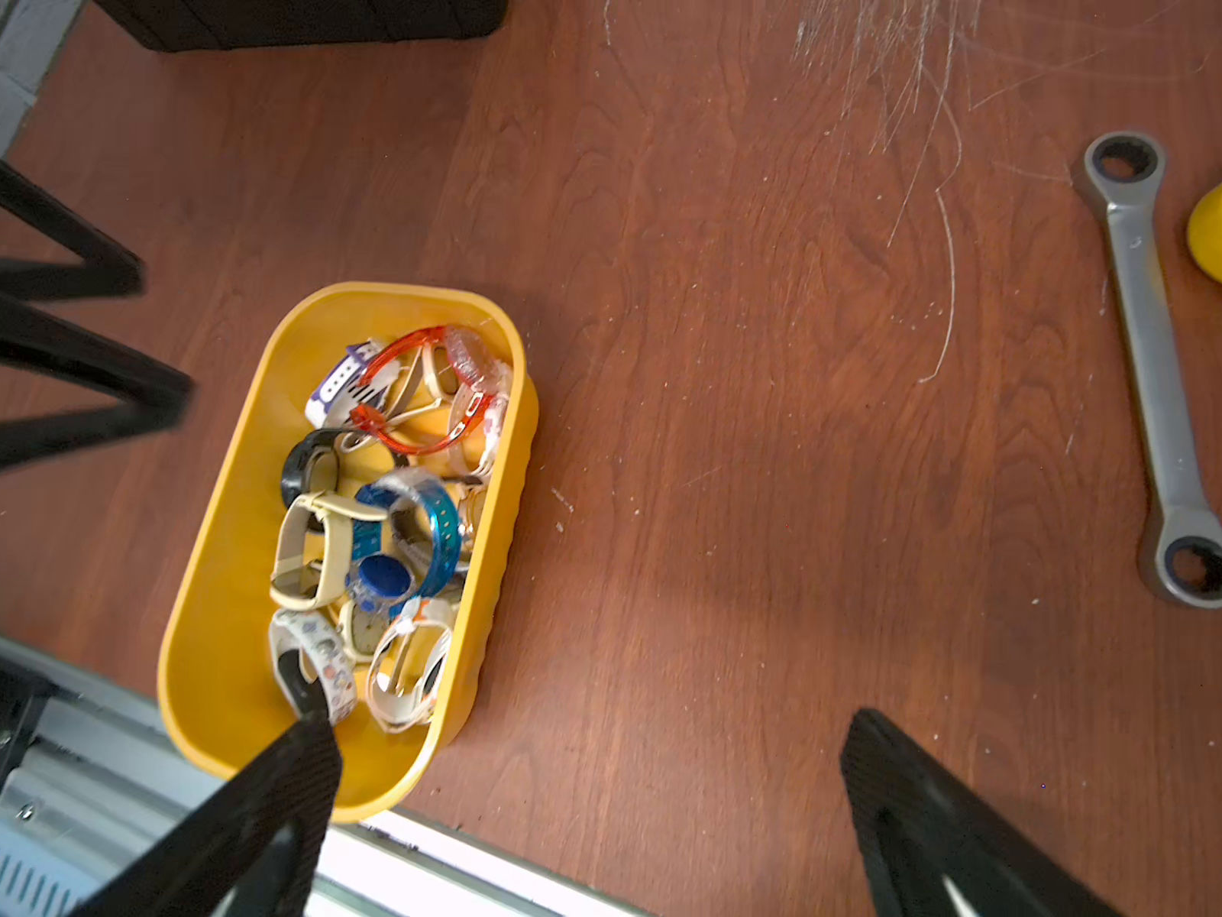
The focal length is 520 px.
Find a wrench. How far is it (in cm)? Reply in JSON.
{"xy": [1124, 160], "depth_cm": 29.4}
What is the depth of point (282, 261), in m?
0.393
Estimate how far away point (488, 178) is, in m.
0.377
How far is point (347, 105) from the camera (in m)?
0.421
